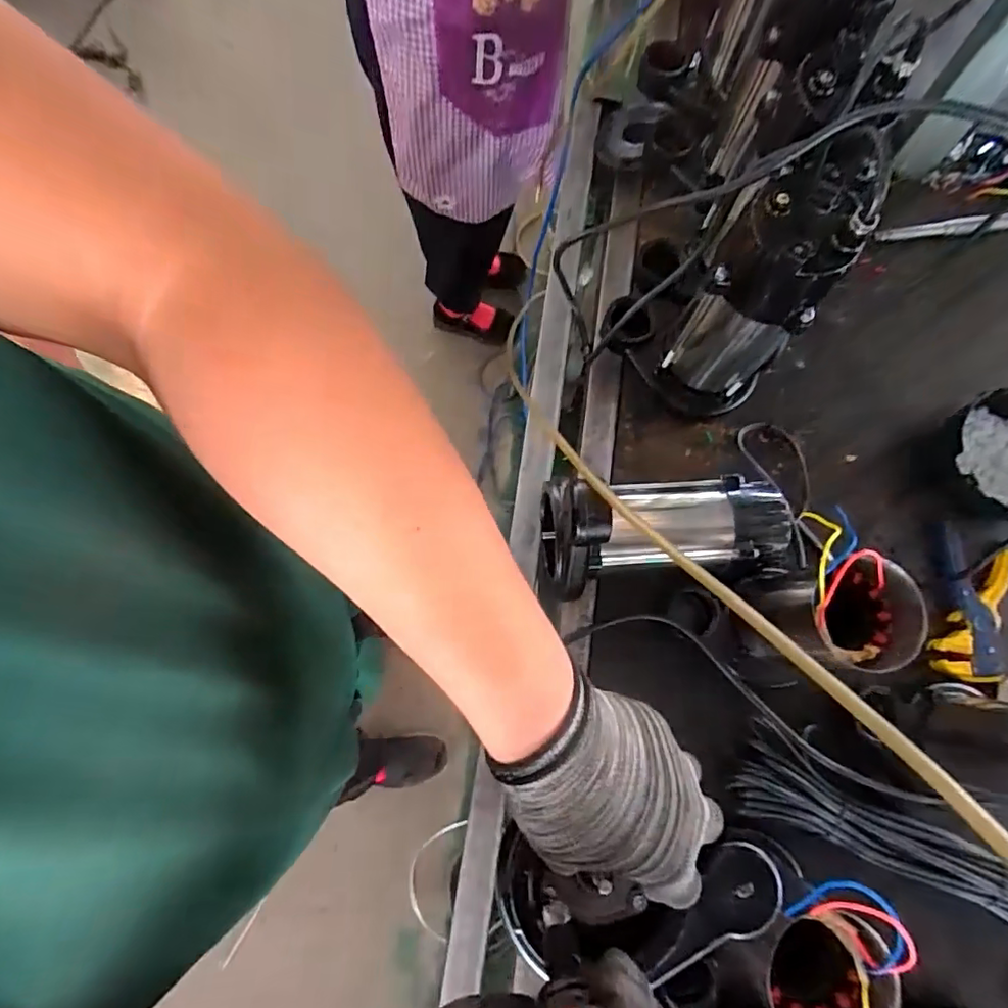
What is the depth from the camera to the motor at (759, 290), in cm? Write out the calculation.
Edges: (880, 127), (669, 409)
Actual size parallel to the image plane ≈ 31.5 cm
Apparent size = √((880 - 669)² + (409 - 127)²) = 352 px
Focal length ≈ 570 px
Depth = focal length × actual size / apparent size = 570 × 31.5 / 352 = 51.0 cm
